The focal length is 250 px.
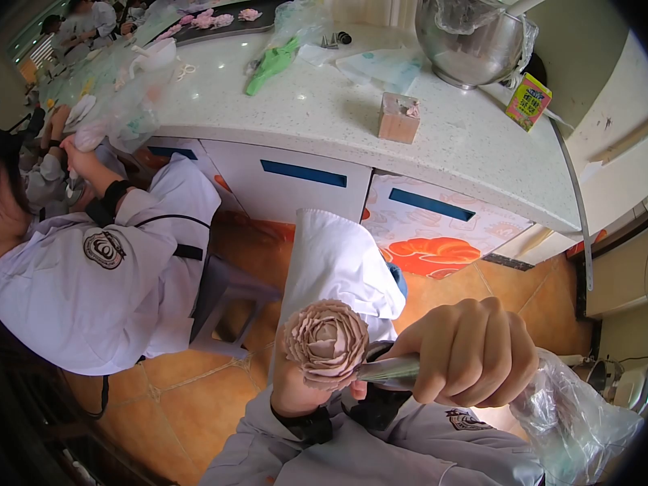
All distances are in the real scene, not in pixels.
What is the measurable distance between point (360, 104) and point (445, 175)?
17.2 centimetres

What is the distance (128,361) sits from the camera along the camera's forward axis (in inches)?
13.45

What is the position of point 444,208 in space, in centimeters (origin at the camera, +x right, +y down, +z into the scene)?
(29.1, -8.1, 54.9)

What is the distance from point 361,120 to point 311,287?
27.2cm

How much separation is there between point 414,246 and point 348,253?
0.465m

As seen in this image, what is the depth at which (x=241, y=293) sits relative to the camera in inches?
30.41

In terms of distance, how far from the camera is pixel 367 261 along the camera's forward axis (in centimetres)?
46.4

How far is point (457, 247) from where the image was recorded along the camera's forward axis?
0.723 m

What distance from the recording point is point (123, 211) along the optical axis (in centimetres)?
32.4

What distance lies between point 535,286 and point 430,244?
0.927m

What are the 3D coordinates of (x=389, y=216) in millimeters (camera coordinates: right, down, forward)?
(181, -71, 667)

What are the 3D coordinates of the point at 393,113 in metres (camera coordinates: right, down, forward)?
(0.091, -0.164, 0.279)

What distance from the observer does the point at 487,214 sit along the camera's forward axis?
504 millimetres

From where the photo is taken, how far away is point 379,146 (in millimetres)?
320

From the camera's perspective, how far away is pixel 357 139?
1.063 feet

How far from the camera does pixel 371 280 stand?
497 millimetres
